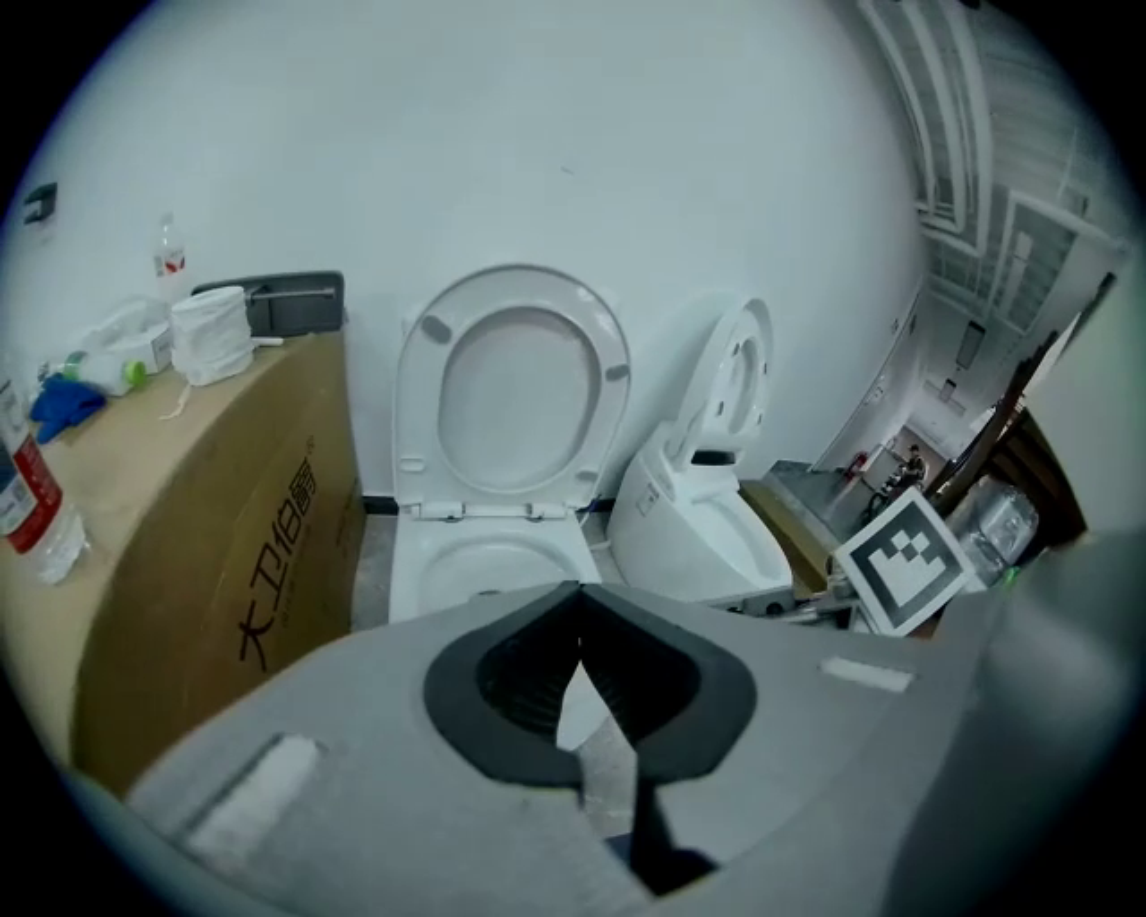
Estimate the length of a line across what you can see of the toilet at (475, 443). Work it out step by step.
True size ≈ 34.4 cm
Edge pixels: (392, 442), (609, 446)
Size in the image = √((609 - 392)² + (446 - 442)²) = 217 px
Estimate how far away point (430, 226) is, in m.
0.39
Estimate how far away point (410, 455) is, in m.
0.35
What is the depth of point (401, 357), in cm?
29.0
